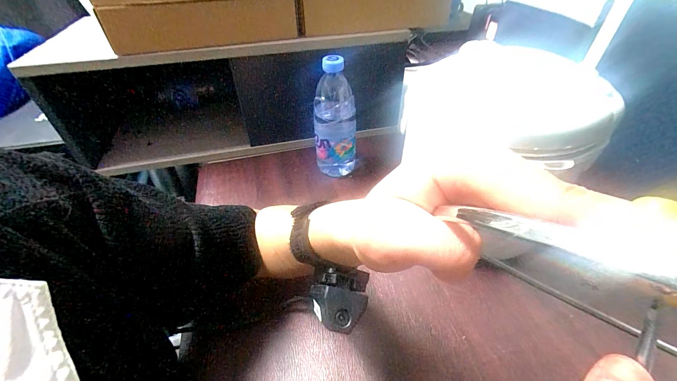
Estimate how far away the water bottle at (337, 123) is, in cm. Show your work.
Edges: (333, 54), (335, 177)
Actual size ≈ 21.0 cm
Size in the image = sqrt((335 - 333)^2 + (177 - 54)^2) = 123 px
Focal length ≈ 300 px
Distance = focal length * actual size / size in the image = 300 * 21.0 / 123 = 51.2 cm
